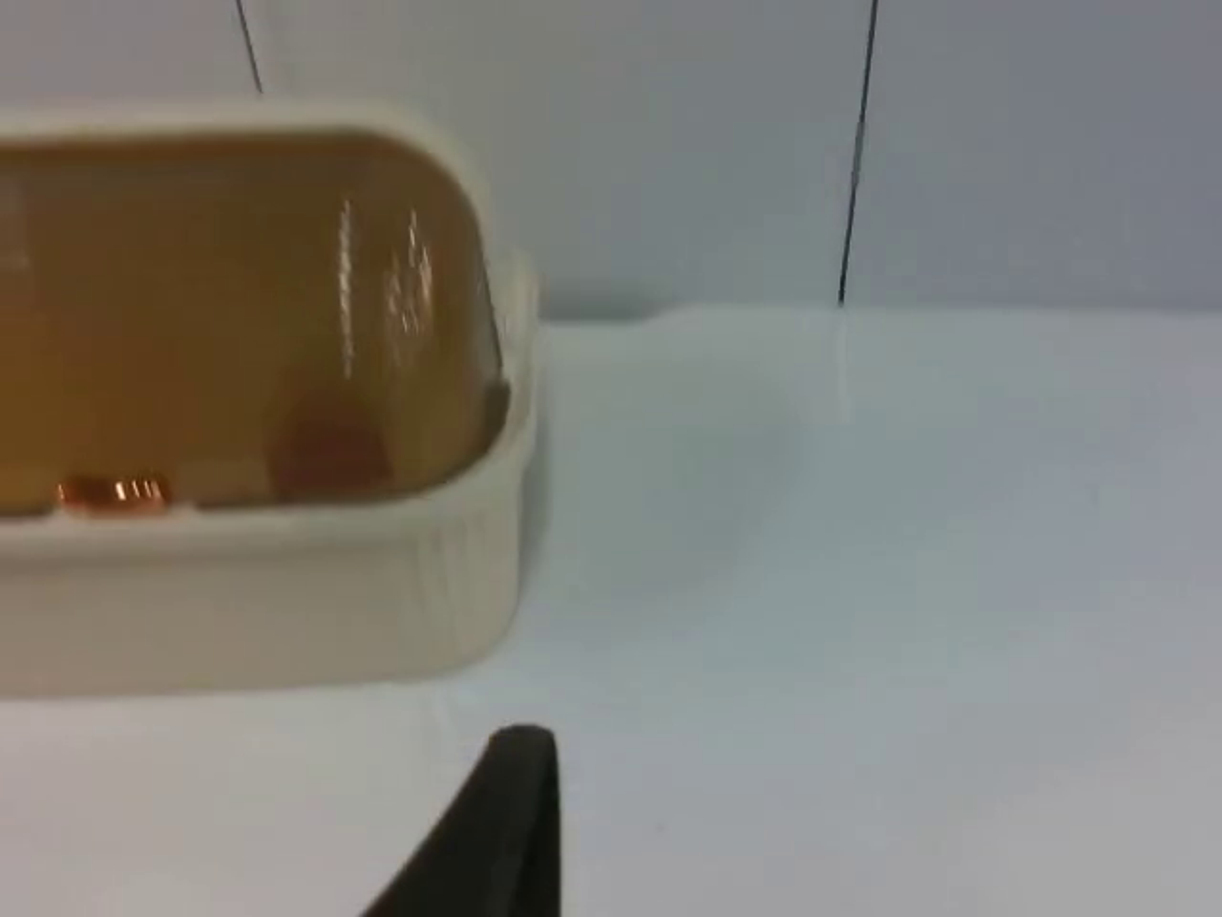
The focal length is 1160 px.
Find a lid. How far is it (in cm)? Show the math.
Location: (249, 316)
Opposite edges: (248, 133), (253, 506)
Apparent span = sqrt((253 - 248)**2 + (506 - 133)**2) = 373 px
Physical span ~ 16.6 cm
Depth = focal length * physical span / apparent span = 1160 * 16.6 / 373 = 51.6 cm
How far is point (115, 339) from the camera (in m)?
0.528
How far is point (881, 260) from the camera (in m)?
0.834
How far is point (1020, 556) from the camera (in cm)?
65.0
